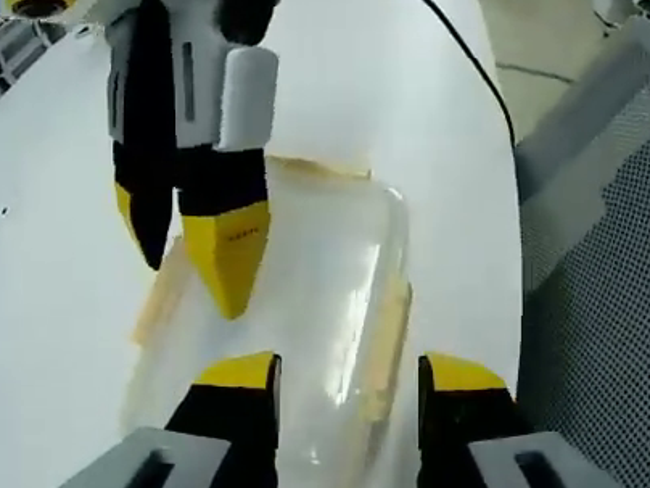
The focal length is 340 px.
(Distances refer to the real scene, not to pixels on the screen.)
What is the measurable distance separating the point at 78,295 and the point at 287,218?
20.4 centimetres

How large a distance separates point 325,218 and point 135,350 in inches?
6.90

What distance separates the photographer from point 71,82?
475 millimetres

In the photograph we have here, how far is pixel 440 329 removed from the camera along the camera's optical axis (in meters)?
0.201

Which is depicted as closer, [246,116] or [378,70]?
[246,116]

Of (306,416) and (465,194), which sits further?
(465,194)

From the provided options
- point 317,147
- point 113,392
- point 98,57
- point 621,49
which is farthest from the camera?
point 98,57

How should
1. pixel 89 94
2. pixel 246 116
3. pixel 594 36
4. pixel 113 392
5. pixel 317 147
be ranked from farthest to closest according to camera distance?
pixel 594 36 > pixel 89 94 > pixel 317 147 > pixel 113 392 > pixel 246 116

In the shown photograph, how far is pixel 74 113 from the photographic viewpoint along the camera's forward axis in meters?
0.403

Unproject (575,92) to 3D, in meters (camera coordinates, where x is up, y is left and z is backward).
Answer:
(0.107, -0.186, -0.184)

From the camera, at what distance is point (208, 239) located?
108 mm

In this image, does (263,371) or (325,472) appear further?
(325,472)

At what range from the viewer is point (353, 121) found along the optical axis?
301 mm

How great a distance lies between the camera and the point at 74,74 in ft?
1.623

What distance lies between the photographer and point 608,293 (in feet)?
0.525

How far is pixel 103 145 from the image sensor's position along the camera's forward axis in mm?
341

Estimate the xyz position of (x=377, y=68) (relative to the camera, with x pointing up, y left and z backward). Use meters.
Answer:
(0.195, -0.057, -0.342)

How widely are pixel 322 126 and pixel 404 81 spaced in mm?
110

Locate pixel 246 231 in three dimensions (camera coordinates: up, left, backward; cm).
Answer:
(0.4, 2.6, -11.4)

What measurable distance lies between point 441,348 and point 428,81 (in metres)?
0.273

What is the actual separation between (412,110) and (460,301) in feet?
0.626

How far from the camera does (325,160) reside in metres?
0.281

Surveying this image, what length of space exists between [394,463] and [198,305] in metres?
0.164
